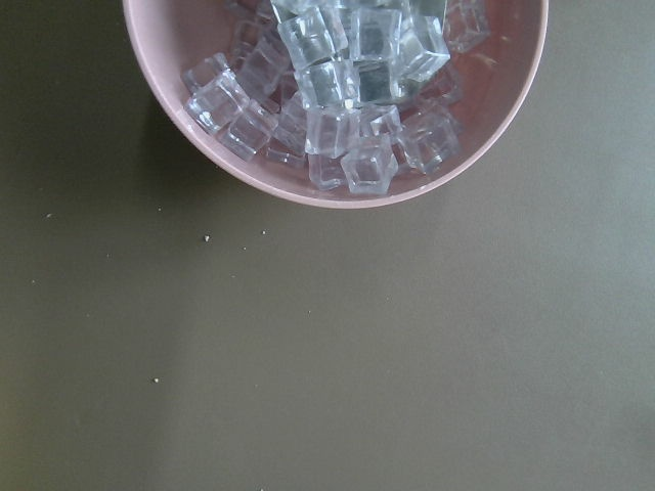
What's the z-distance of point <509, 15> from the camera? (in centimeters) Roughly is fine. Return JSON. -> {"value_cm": 25}
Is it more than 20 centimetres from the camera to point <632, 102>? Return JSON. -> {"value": true}
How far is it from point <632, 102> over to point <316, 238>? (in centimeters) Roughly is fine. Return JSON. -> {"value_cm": 25}
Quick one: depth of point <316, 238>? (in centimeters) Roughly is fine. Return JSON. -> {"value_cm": 32}
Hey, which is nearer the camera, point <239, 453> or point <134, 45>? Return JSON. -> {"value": "point <134, 45>"}
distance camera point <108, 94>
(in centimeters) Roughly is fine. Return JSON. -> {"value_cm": 30}
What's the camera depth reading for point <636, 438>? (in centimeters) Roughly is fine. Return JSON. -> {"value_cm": 36}
